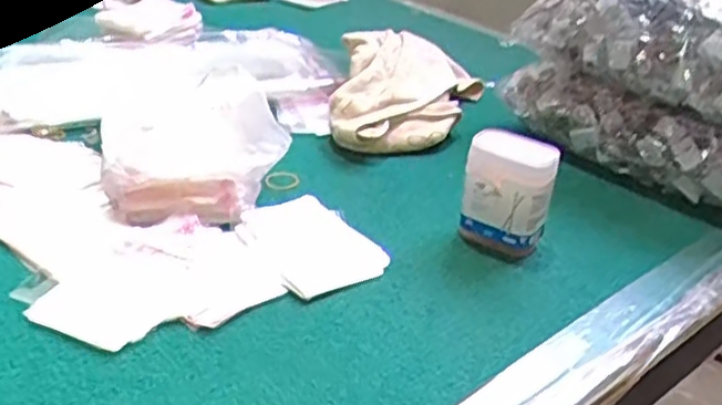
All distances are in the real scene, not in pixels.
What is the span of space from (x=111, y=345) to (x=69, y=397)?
44mm

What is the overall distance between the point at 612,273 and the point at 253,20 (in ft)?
2.33

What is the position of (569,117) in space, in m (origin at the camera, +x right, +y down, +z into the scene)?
(0.207, -0.084, 0.747)

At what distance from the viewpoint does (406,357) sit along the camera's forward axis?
48.1cm

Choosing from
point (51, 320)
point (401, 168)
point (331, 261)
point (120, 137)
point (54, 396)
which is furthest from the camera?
point (401, 168)

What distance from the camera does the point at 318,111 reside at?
79.8 cm

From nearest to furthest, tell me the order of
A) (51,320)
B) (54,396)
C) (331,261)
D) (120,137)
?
1. (54,396)
2. (51,320)
3. (331,261)
4. (120,137)

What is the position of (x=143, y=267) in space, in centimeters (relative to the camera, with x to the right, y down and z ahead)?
(-14.9, 4.4, 51.6)

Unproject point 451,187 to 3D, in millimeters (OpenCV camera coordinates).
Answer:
(81, -13, 679)

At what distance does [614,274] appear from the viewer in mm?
593

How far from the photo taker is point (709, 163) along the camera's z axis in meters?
0.67

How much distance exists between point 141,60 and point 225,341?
1.464 ft

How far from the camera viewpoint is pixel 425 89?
784 mm

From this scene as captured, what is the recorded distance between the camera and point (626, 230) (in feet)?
2.08

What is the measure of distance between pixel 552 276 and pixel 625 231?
0.09 meters

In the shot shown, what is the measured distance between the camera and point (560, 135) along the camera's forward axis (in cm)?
77.2

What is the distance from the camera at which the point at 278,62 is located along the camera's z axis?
829 mm

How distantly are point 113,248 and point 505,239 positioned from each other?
11.64 inches

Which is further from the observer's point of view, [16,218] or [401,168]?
[401,168]

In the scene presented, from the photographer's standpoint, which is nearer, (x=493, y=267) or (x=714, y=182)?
(x=493, y=267)

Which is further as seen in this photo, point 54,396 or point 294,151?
point 294,151

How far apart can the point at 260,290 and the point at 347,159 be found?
0.24 metres

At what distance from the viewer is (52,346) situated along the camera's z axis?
45.7cm
